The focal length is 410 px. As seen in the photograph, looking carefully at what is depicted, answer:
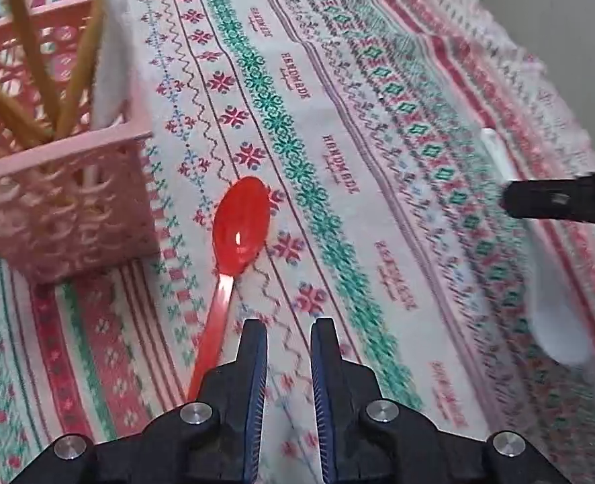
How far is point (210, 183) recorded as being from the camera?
214mm

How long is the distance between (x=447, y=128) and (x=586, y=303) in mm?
162

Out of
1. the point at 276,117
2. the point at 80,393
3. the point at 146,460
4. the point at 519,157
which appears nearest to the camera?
the point at 146,460

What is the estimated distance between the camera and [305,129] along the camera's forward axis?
0.241m

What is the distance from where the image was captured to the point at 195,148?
0.722 ft

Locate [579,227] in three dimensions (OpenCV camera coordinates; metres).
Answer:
(0.219, -0.009, 0.265)

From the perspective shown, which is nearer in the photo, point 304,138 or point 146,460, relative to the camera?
point 146,460

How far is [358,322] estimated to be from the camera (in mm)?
202

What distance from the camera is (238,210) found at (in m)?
0.205

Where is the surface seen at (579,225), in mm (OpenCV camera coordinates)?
(218, -11, 266)

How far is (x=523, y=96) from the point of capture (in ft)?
1.013

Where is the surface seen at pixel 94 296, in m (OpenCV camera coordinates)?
(-0.096, 0.027, 0.178)

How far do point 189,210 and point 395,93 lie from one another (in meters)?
0.165

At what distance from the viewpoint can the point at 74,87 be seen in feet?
0.412

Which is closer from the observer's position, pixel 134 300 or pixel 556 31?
pixel 134 300

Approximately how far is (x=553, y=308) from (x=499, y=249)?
2.20 inches

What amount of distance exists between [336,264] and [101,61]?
0.480 feet

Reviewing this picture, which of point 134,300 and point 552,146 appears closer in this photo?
point 134,300

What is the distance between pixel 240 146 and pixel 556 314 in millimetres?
225

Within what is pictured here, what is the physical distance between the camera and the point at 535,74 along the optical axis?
32.6cm

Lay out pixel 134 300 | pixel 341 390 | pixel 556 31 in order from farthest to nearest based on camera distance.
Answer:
1. pixel 556 31
2. pixel 134 300
3. pixel 341 390

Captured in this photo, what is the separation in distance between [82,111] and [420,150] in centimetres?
20.1

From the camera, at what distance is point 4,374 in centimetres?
15.2
